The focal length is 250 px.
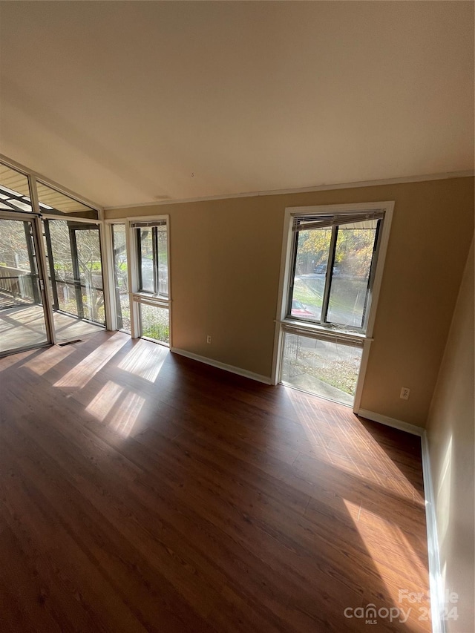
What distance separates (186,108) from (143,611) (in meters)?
2.90

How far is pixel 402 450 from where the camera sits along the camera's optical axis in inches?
83.5

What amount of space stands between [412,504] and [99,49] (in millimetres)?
3487

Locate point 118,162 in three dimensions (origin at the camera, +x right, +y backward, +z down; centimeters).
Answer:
(-131, -273, -170)

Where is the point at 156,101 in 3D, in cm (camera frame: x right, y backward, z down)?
(-57, -175, -152)

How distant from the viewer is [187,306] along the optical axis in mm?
3703

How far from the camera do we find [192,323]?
371cm

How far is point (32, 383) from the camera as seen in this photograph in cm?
290

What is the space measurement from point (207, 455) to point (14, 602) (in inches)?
46.7

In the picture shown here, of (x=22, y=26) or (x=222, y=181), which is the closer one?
(x=22, y=26)

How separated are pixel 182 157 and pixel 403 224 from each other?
2095 millimetres

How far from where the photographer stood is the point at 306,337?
284 centimetres

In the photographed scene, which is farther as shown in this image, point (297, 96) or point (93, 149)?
point (93, 149)

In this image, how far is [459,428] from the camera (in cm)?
139

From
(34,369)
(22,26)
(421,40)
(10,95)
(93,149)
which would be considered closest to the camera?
(421,40)

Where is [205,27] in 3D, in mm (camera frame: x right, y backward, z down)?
(-162, -1239, -1449)

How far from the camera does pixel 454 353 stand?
1824 mm

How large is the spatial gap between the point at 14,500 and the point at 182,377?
1820 mm

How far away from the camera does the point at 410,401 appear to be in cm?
233

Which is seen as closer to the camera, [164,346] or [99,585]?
[99,585]

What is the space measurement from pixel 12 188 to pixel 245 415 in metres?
4.31

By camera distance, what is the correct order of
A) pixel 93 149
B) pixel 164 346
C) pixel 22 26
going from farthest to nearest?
pixel 164 346 > pixel 93 149 > pixel 22 26

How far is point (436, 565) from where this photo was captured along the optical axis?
131 centimetres
